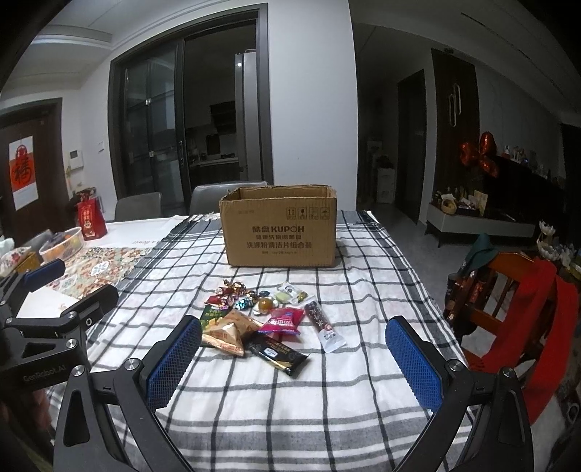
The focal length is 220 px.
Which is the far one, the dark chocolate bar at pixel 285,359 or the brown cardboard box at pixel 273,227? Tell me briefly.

The farther one is the brown cardboard box.

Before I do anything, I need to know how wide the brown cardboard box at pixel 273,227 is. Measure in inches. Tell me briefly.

Close to 9.0in.

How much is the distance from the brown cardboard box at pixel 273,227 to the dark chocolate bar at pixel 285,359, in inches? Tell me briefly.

That's roughly 10.1in.

